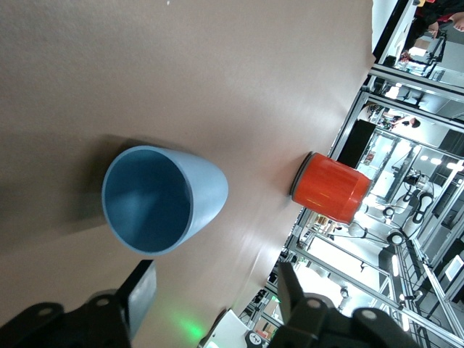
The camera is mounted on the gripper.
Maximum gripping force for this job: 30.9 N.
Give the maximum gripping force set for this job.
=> 30.9 N
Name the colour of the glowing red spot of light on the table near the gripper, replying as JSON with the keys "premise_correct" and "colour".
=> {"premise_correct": false, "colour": "green"}
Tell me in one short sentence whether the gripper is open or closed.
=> The gripper is open.
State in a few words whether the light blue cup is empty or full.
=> Empty
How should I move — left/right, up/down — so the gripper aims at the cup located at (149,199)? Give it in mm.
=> Roughly 69 millimetres left and 32 millimetres up.
